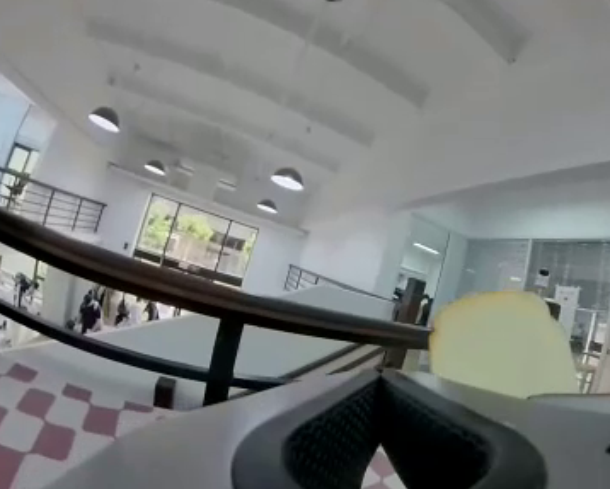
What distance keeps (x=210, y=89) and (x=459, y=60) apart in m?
3.639

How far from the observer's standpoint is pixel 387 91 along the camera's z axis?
9.296ft

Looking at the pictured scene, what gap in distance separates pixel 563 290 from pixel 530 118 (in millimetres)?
2166

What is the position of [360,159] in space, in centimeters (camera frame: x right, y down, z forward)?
(90.3, -147.4, 421.9)

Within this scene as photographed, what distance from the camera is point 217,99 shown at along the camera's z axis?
408.3cm

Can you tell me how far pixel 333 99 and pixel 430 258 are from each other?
2.785 metres

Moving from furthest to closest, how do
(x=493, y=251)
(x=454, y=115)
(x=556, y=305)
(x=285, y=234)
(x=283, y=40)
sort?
(x=285, y=234) > (x=493, y=251) > (x=283, y=40) > (x=454, y=115) > (x=556, y=305)

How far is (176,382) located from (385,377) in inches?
91.28

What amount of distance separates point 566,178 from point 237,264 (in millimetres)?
5715

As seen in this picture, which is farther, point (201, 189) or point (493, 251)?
point (201, 189)

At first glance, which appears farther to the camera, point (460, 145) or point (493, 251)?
point (493, 251)

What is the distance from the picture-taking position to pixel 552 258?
2315 millimetres

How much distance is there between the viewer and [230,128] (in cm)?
463.5

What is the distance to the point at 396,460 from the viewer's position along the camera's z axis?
81mm

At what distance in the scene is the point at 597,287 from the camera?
1687 millimetres

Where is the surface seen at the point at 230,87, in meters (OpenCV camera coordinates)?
(-1.229, -2.362, 3.695)

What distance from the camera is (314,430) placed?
66 millimetres

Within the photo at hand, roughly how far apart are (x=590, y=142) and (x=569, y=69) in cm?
71.7

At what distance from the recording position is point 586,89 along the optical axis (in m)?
0.894

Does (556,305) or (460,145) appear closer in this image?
(556,305)

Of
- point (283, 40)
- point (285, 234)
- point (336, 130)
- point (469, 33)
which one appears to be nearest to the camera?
point (469, 33)

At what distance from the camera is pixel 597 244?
1.770 metres

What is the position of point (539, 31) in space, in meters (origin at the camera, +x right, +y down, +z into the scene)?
(1.823, -1.885, 1.199)
